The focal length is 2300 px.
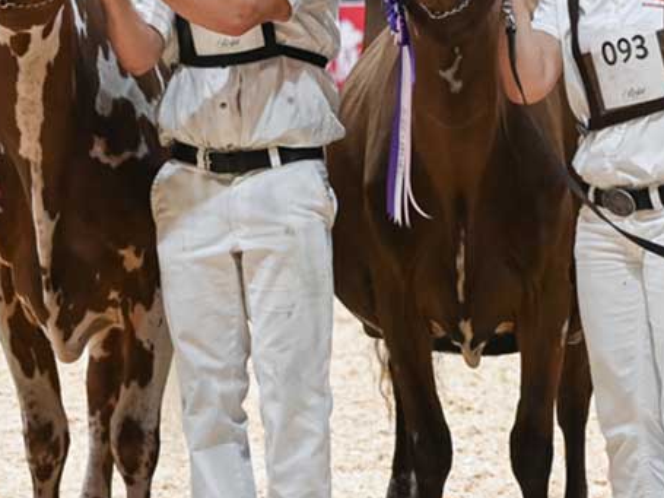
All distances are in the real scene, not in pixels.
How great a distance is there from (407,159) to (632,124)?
0.78 m

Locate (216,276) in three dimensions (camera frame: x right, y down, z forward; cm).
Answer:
(-28, 7, 561)

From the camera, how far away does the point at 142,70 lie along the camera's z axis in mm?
5561

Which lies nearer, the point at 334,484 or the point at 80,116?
the point at 80,116

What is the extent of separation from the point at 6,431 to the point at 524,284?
10.7ft

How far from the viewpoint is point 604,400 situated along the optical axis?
5.29m

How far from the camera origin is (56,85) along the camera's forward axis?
5.86 meters

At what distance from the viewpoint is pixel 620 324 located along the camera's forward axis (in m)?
5.18

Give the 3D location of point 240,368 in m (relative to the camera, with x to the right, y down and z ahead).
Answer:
(-0.22, 0.29, 5.66)

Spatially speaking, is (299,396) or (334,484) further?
(334,484)

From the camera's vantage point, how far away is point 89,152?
6.02 m

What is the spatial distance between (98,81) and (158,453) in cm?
104

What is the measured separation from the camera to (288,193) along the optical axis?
218 inches

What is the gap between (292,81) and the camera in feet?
18.3

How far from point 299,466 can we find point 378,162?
2.99 ft

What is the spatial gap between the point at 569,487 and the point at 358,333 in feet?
14.0

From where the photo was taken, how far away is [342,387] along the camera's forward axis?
951cm

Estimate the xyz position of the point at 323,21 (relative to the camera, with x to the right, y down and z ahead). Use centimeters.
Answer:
(-2, -56, 565)

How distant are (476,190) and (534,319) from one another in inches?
14.9

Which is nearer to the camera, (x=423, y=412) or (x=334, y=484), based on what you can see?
(x=423, y=412)

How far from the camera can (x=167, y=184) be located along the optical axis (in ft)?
18.6
